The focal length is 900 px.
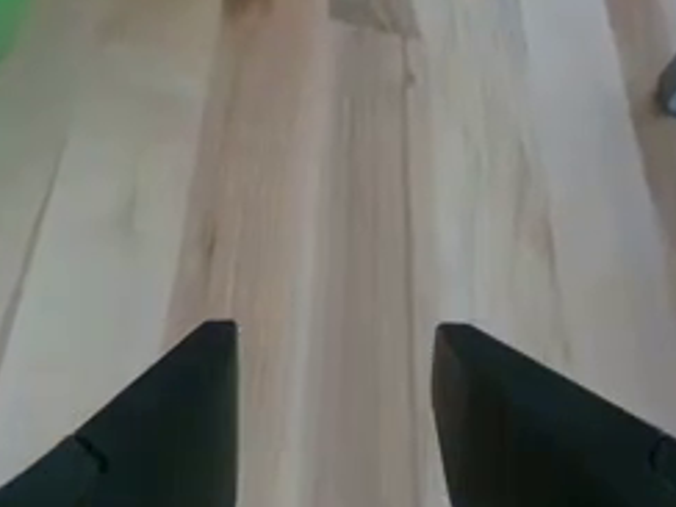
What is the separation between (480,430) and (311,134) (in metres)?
0.245

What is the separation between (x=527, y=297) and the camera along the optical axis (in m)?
0.314

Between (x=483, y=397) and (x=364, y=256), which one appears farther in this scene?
(x=364, y=256)

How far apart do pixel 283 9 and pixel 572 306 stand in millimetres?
160

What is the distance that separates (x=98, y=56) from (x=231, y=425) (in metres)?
0.255

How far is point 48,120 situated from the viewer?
0.296 m

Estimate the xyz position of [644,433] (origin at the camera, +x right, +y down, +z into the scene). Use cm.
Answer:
(2.5, 1.5, 7.9)

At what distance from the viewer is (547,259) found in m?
0.326

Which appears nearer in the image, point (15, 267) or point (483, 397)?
point (483, 397)

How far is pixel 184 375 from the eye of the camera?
89 mm

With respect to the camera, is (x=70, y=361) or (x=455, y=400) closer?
(x=455, y=400)

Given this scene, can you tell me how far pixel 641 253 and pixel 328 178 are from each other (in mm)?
119

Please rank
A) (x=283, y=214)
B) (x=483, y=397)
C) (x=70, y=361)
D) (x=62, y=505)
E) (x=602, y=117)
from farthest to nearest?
(x=602, y=117), (x=283, y=214), (x=70, y=361), (x=483, y=397), (x=62, y=505)

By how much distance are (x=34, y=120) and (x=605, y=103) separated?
231 millimetres

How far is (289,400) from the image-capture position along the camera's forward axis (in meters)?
0.267

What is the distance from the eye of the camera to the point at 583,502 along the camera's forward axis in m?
0.071

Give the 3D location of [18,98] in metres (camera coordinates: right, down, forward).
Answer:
(-0.110, -0.053, 0.297)

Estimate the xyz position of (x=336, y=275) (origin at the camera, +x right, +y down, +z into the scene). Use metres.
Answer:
(-0.001, 0.007, 0.296)

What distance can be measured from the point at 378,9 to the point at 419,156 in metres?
0.079

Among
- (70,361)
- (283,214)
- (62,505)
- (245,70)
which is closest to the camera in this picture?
(62,505)

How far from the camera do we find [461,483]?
9.8 centimetres

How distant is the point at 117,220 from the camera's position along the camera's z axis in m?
0.283

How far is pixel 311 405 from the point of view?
26.8 cm
